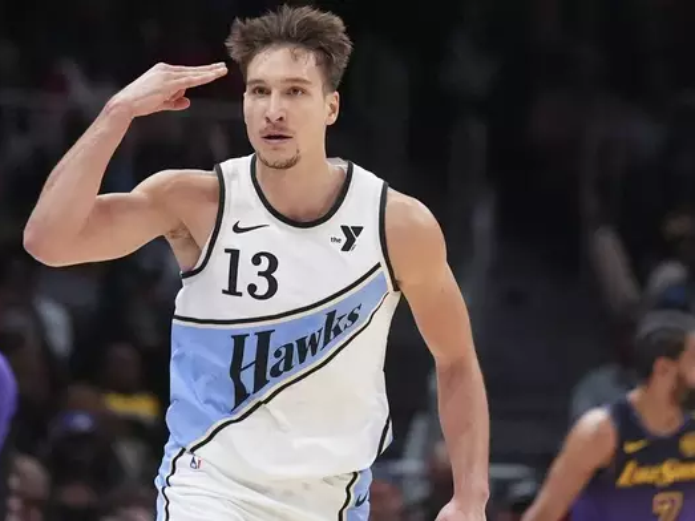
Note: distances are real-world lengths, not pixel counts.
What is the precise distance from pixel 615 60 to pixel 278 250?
15.7 metres

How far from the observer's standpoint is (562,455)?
1294cm

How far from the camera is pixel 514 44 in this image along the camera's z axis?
2308 centimetres

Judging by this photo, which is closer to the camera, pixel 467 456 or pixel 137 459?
pixel 467 456

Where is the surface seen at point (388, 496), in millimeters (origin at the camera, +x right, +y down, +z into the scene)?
(185, 1057, 15257)

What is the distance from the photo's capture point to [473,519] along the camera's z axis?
8443 millimetres

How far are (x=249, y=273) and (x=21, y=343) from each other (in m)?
9.46

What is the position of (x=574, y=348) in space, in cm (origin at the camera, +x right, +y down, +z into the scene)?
(144, 56, 2158)

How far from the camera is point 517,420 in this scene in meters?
20.3

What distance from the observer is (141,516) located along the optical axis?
14.9m

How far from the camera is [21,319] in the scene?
18.0 meters

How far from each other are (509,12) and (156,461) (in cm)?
698

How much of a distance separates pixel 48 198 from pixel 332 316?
3.20ft

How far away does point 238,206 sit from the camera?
8.56 meters

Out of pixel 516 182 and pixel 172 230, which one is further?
pixel 516 182

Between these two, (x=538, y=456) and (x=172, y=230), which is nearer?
(x=172, y=230)

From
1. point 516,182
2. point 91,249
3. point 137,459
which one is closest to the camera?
point 91,249

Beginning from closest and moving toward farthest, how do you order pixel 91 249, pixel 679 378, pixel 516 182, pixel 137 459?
pixel 91 249
pixel 679 378
pixel 137 459
pixel 516 182

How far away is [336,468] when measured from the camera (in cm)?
860

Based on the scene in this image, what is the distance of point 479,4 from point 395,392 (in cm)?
435

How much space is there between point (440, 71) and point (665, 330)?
9.99 meters

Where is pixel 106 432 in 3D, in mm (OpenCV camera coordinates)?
(-1158, 829, 16402)

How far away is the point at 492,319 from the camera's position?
21.6 m
